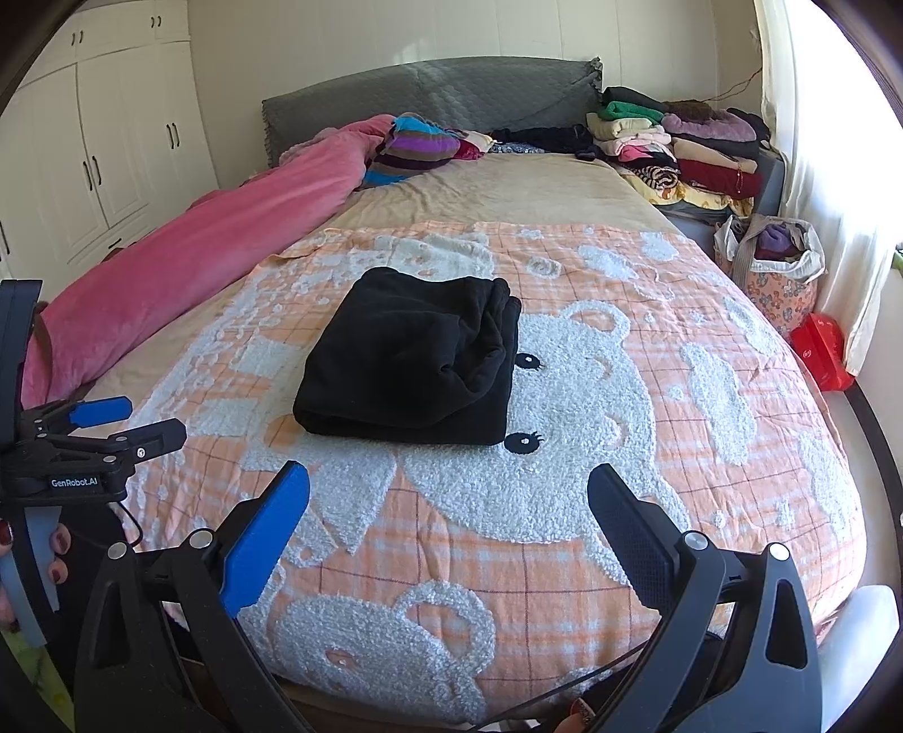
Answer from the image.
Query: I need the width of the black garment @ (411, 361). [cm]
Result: Maybe 19.8 centimeters.
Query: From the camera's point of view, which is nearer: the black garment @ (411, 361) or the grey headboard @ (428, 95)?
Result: It looks like the black garment is nearer.
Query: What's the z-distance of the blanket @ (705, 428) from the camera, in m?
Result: Around 0.278 meters.
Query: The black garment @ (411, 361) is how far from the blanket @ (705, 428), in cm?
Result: I get 29.8 centimeters.
